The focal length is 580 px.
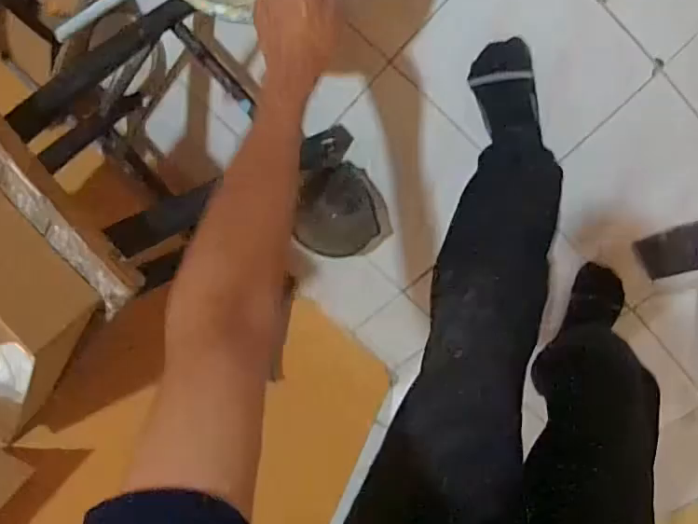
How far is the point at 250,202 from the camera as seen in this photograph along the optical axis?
14.37 inches

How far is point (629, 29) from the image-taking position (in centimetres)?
71.6

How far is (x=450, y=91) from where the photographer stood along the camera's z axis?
2.778ft

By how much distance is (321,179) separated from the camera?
94.5cm

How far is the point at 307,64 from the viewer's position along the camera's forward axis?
0.45m

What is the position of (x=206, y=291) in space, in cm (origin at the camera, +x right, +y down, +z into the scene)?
(-7.8, 1.7, 31.2)

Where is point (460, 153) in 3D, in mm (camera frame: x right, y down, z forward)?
(176, -169, 881)

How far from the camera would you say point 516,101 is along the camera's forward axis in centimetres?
82.3

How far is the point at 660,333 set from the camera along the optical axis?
3.062 ft

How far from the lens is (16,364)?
2.040 feet

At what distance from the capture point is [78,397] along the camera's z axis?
65.1 cm

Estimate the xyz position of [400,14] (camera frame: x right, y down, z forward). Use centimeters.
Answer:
(8.1, -37.7, 82.5)
